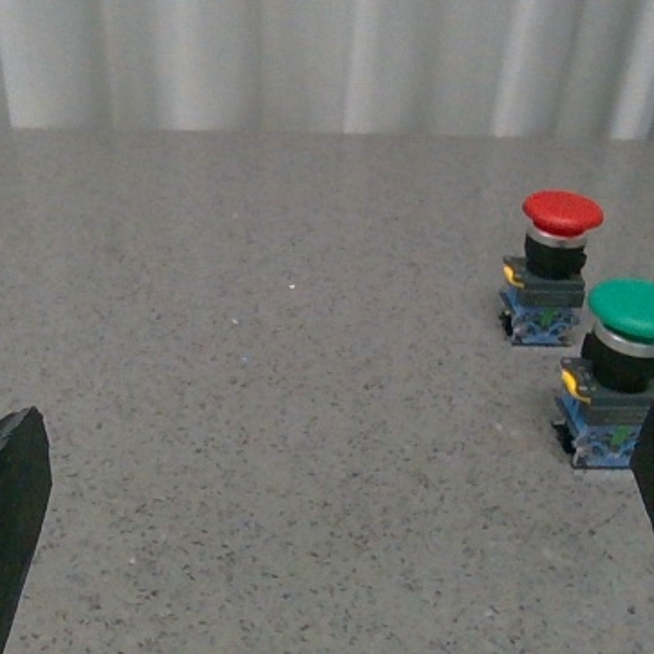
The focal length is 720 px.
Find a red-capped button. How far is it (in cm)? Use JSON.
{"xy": [564, 214], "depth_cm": 34.9}
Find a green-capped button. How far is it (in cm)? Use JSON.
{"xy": [642, 309], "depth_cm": 27.2}
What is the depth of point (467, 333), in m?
0.388
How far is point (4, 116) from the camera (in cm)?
69.3
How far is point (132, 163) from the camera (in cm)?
60.0
